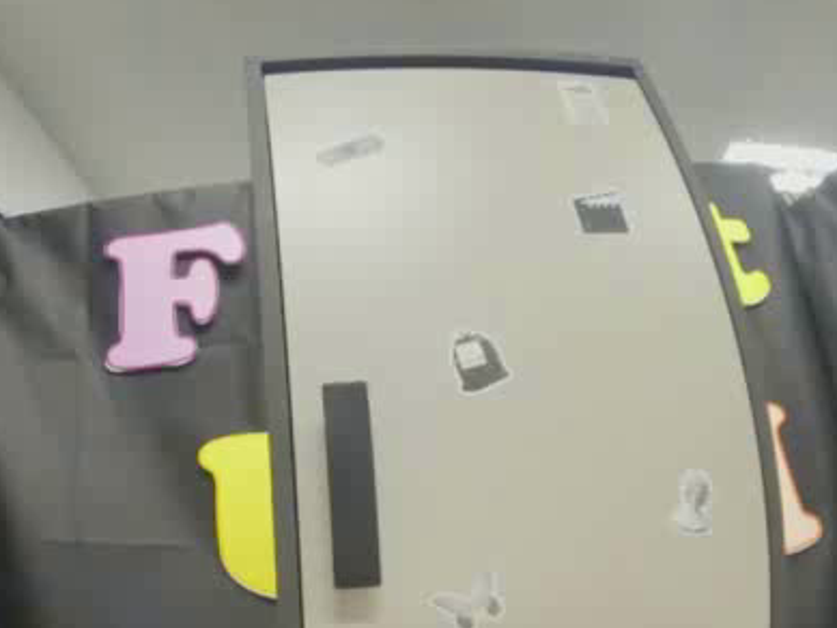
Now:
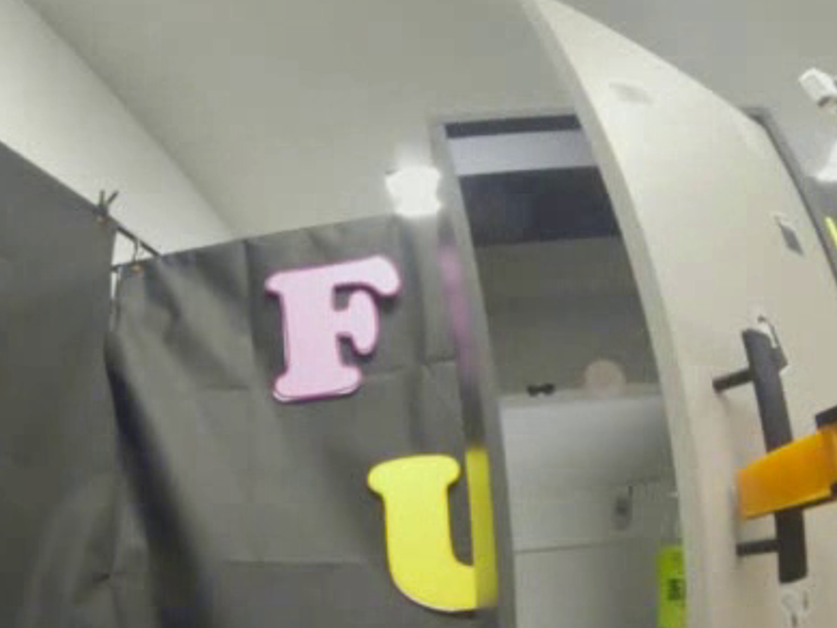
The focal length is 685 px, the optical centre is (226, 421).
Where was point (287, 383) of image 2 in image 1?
[119, 354]
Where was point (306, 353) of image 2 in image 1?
[141, 323]
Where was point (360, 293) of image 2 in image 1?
[201, 261]
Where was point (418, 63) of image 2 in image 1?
[304, 36]
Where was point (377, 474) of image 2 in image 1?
[209, 451]
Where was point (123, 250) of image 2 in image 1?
out of view
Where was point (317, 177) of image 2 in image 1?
[193, 150]
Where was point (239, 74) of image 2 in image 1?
[119, 40]
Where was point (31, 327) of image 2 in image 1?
out of view
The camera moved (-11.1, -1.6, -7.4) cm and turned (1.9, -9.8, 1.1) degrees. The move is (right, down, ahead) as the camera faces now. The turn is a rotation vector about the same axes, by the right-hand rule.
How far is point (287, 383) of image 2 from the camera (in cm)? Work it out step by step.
In image 1: (119, 354)
Lens distortion: too large to triangulate
Estimated depth ≈ 137.3 cm
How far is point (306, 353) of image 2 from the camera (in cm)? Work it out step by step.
In image 1: (141, 323)
Lens distortion: too large to triangulate
Estimated depth ≈ 139.3 cm
